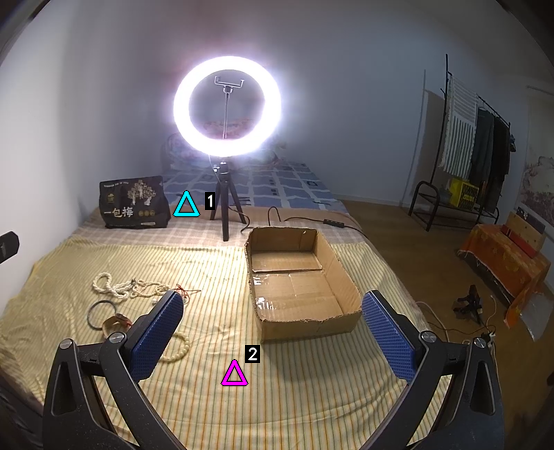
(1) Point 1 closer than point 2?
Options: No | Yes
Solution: No
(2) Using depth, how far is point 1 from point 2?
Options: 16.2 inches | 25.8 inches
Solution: 25.8 inches
